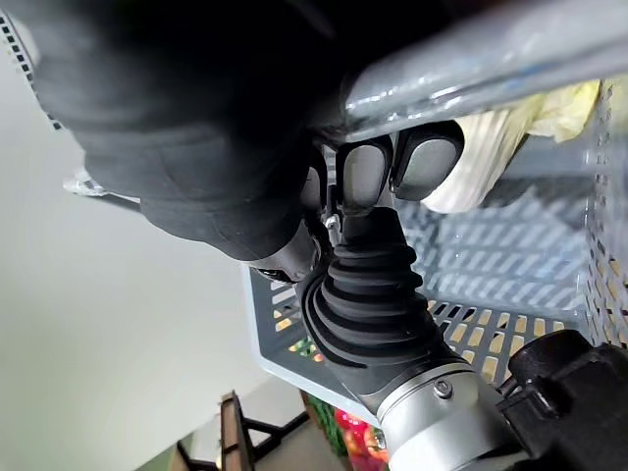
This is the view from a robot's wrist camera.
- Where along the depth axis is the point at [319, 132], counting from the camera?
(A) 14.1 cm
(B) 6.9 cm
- (B)
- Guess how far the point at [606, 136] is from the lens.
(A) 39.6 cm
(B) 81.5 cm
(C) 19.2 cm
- (C)
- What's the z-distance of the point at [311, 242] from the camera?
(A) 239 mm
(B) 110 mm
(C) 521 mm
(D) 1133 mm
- (B)
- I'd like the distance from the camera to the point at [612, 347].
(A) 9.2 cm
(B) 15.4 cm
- (A)
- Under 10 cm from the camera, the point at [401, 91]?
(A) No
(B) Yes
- (B)
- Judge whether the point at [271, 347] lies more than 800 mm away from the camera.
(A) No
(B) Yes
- (A)
